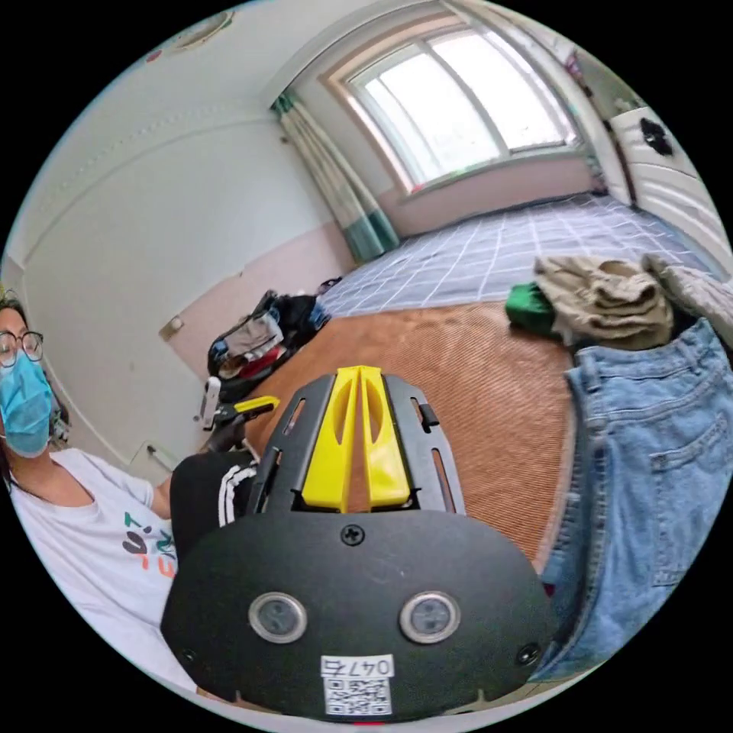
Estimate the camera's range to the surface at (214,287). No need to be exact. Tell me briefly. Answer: About 1254 millimeters.
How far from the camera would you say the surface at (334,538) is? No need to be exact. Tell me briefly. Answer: Estimated at 44 millimeters.
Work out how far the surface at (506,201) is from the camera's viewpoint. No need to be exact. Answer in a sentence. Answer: Its depth is about 1123 millimeters.
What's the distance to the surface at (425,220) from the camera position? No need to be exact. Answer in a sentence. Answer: I'd say 1617 millimeters.
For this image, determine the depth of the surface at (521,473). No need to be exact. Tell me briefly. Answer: Close to 211 millimeters.
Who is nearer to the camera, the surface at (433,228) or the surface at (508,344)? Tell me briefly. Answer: The surface at (508,344), I think.
